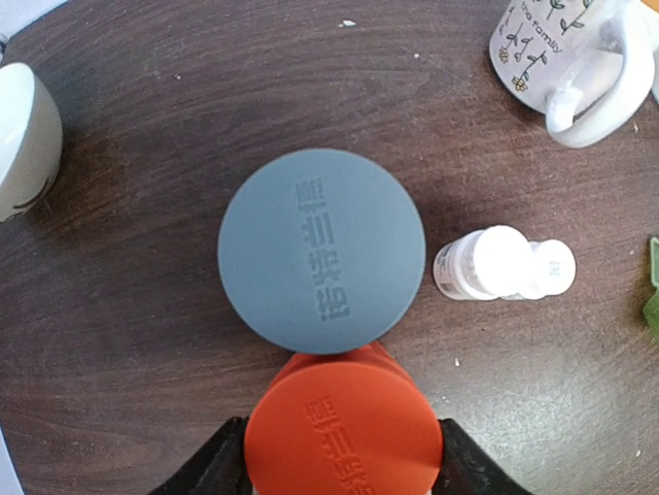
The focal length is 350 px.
| the surface at [173, 143] depth estimate | 8 in |
| the surface at [618, 408] distance from lens | 7 in |
| estimated 3D distance, the surface at [173, 143] to the surface at [184, 226] | 2 in |
| camera depth of the surface at [378, 238] | 3 in |
| the surface at [334, 281] z distance from camera | 3 in |
| nearer the camera, the surface at [297, 286] or the surface at [184, 226] | The surface at [297, 286] |
| the surface at [188, 211] camera distance | 8 in |
